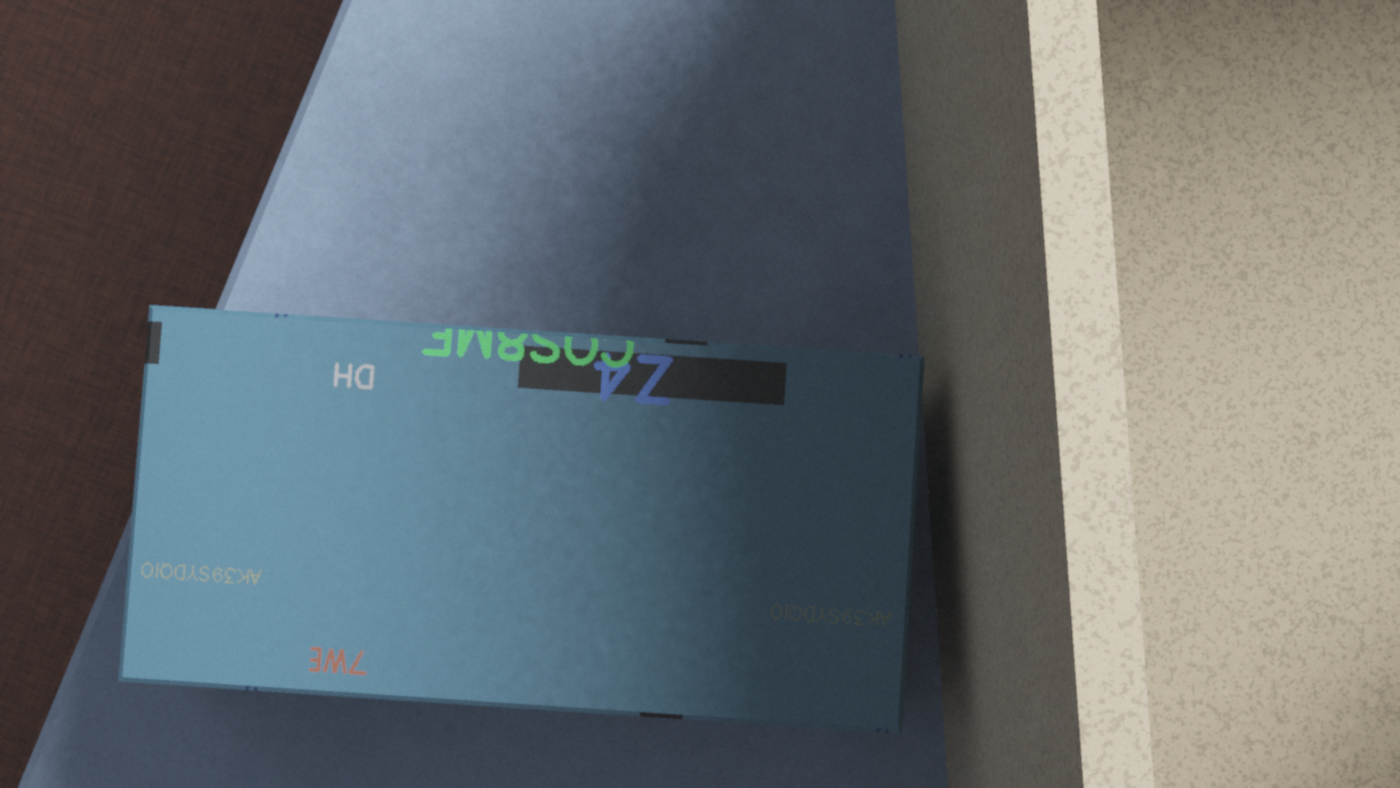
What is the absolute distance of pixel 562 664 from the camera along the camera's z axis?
19.68 inches

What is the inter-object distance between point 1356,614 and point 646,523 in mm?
154

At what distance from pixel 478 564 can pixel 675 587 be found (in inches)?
1.32

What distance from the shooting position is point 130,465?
4.133 feet

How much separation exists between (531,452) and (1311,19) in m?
0.188

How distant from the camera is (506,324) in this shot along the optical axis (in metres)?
0.581

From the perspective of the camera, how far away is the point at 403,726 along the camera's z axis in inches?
22.63

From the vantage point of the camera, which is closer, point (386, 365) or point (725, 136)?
point (386, 365)

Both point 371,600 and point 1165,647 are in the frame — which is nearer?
point 371,600

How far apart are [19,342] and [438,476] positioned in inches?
31.54

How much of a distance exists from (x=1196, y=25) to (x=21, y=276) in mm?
787

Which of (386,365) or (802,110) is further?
(802,110)

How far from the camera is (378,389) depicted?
0.504m

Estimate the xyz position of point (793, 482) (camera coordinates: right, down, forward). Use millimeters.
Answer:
(16, 15, 502)

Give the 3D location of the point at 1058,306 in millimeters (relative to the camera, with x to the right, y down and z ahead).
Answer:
(43, -11, 360)

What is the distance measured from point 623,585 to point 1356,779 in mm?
160

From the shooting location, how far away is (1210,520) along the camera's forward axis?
1.884ft

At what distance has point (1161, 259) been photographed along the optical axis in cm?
57.9

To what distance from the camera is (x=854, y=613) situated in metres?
0.500

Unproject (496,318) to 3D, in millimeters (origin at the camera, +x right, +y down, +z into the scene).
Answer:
(-40, -15, 582)

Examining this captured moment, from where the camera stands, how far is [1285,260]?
1.898 feet
